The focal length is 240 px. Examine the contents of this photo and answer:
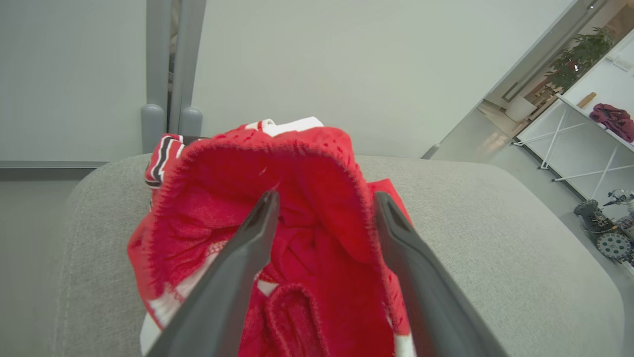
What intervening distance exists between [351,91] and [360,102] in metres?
0.055

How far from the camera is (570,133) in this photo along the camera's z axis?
104.41 inches

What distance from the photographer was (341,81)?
601 mm

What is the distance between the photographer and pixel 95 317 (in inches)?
6.30

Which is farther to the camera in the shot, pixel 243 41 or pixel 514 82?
pixel 514 82

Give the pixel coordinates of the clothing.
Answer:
(307, 168)

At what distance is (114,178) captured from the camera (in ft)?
0.781

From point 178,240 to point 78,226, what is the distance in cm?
16.6

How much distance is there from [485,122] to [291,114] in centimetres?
366.0

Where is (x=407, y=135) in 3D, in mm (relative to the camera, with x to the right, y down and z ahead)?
(340, -156, 903)

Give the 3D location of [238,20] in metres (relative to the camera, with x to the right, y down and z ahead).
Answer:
(-0.136, -0.273, 0.417)

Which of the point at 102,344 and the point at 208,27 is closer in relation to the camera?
the point at 102,344

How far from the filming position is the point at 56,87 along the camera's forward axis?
1.234ft

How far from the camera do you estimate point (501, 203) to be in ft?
1.779

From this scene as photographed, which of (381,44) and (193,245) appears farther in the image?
(381,44)

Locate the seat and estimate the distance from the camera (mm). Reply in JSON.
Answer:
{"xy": [495, 238], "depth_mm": 415}

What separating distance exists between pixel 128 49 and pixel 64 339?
0.417 meters

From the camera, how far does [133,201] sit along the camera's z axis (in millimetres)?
221

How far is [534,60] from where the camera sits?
344.0 cm
